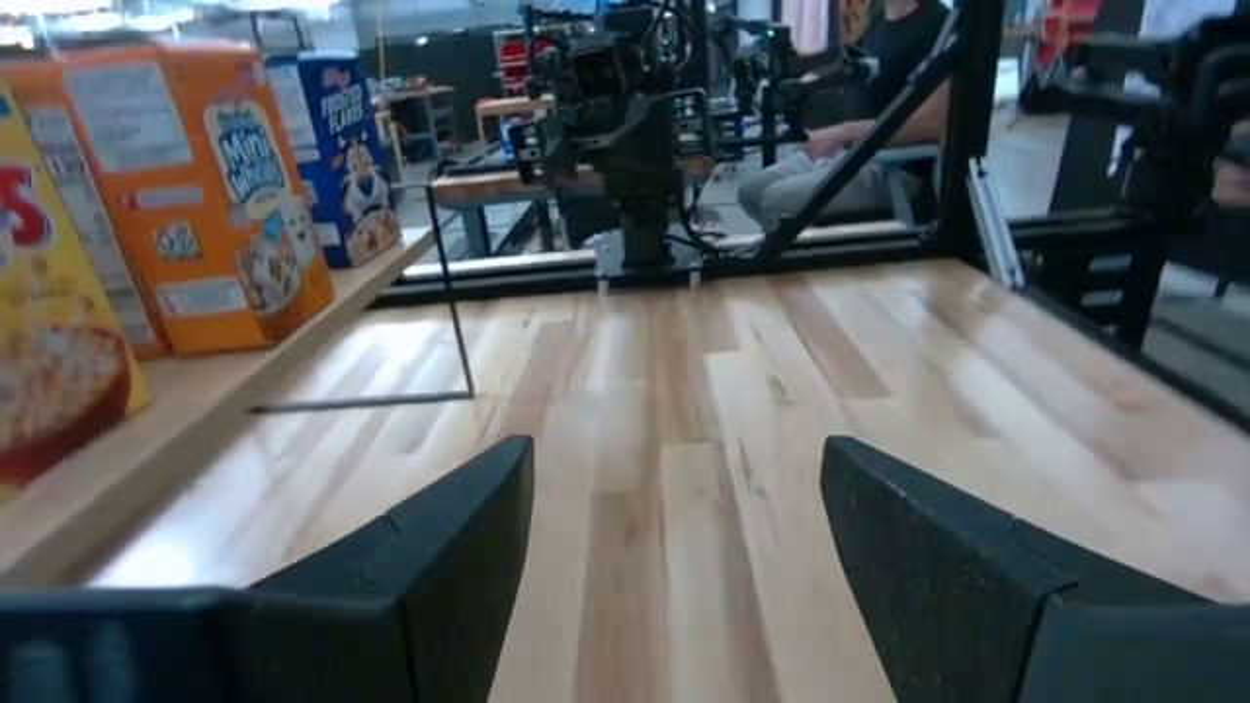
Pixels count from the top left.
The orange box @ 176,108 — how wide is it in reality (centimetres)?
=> Roughly 8.0 centimetres.
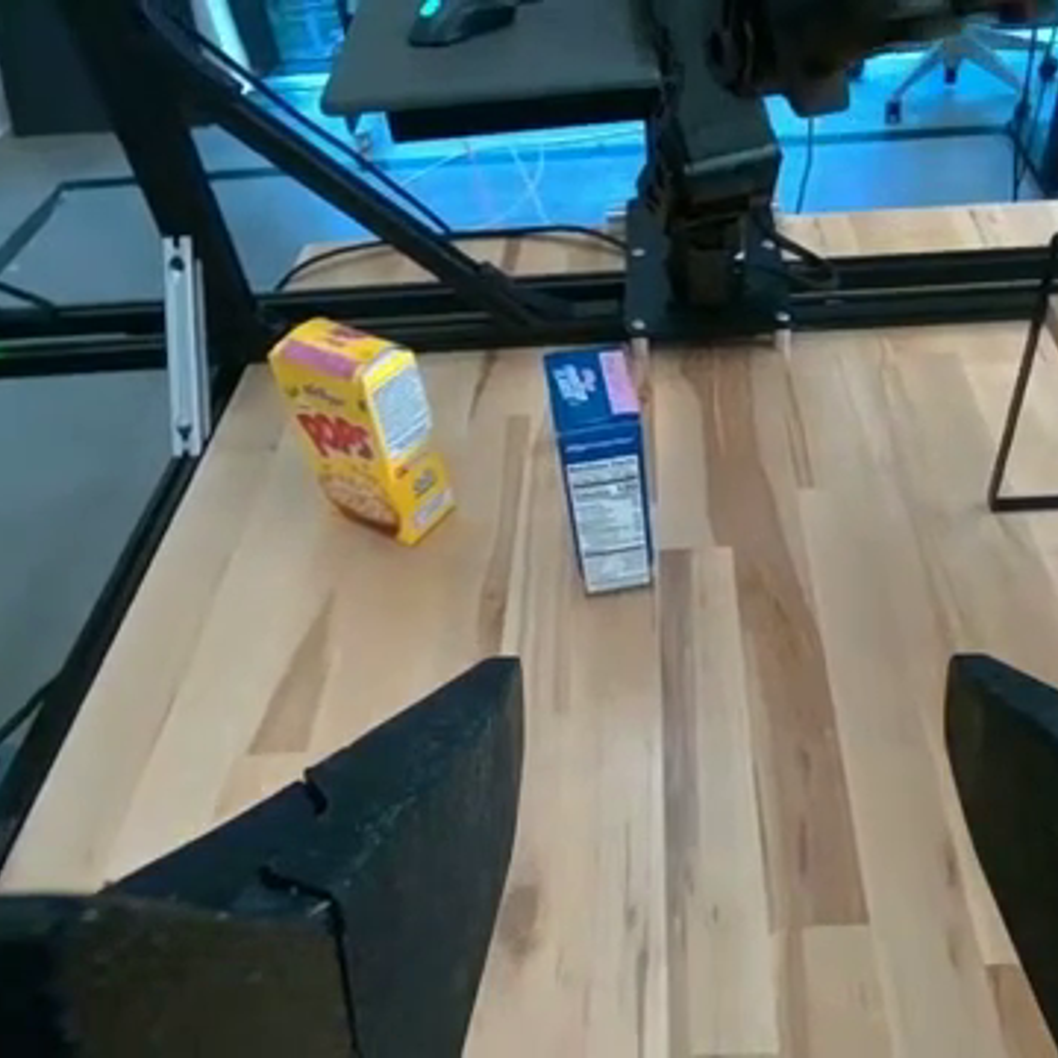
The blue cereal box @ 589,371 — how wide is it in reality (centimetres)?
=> Roughly 4.0 centimetres.
